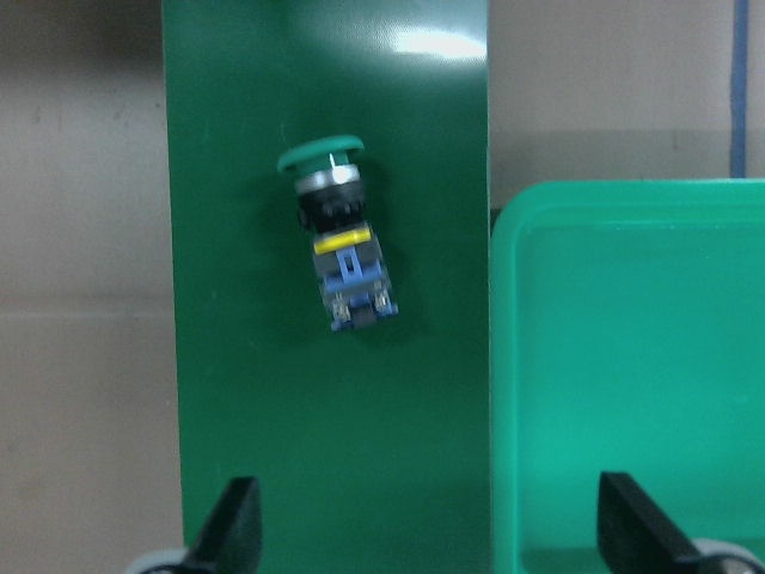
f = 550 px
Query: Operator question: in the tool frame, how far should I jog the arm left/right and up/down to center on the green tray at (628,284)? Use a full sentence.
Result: The sideways and vertical offset from the gripper's axis to the green tray at (628,284) is 0.137 m to the right and 0.043 m up.
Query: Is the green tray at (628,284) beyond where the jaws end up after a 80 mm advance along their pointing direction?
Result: Yes.
